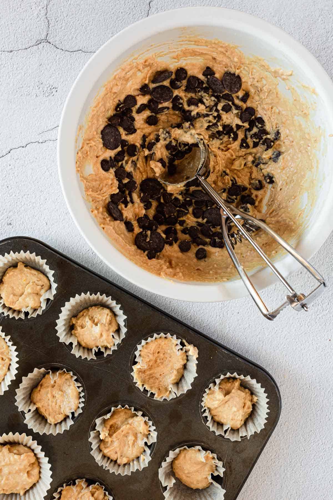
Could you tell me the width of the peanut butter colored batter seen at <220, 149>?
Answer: 236 mm.
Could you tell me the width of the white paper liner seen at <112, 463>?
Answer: 69 mm.
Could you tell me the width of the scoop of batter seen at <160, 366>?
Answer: 47 mm.
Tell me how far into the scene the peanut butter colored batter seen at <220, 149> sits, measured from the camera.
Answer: 552 mm.
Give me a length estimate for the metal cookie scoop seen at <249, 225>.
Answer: 191 mm.
